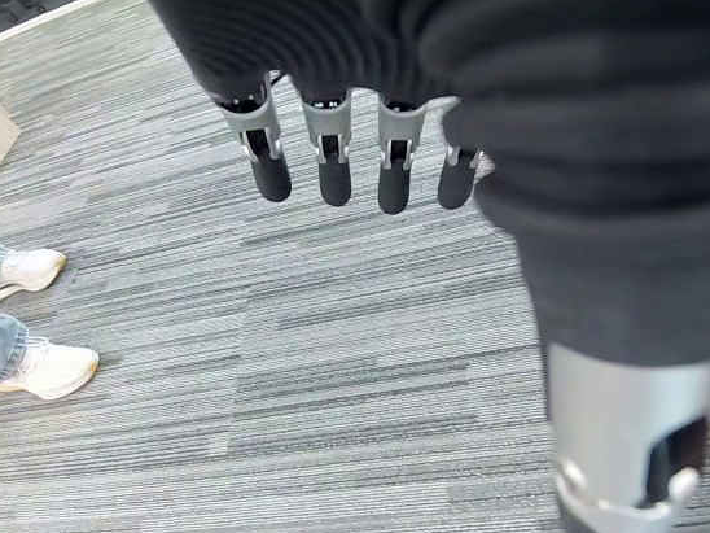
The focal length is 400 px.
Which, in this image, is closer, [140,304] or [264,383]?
[264,383]

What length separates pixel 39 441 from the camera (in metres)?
0.664

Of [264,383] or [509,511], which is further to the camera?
[264,383]

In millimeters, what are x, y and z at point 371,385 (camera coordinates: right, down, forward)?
(23, 169, 562)

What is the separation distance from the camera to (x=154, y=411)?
631 mm

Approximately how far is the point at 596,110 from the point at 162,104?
132.9cm

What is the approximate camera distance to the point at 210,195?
903 millimetres

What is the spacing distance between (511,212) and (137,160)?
116.6 centimetres

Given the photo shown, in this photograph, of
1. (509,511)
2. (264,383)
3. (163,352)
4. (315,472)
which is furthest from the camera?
(163,352)

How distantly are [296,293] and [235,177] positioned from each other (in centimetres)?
37.1

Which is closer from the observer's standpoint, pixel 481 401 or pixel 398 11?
pixel 398 11

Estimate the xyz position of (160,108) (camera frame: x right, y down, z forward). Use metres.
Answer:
(-0.547, -0.441, 1.158)

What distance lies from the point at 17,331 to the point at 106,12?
159.0 cm

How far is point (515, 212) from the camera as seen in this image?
64mm

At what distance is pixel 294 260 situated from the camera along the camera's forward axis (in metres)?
0.740

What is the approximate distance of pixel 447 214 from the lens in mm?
718

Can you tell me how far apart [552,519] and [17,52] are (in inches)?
94.01

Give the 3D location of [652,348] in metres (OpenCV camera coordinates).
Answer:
(0.043, 0.012, 0.060)

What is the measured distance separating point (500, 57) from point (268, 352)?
0.625 meters

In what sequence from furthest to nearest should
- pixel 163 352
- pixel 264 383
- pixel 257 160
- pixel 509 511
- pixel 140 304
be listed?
pixel 140 304, pixel 163 352, pixel 264 383, pixel 509 511, pixel 257 160

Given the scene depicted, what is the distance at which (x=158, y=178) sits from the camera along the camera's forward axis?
0.982 metres

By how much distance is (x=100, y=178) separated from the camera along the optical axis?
1042 mm

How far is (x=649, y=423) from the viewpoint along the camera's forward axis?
0.064 meters
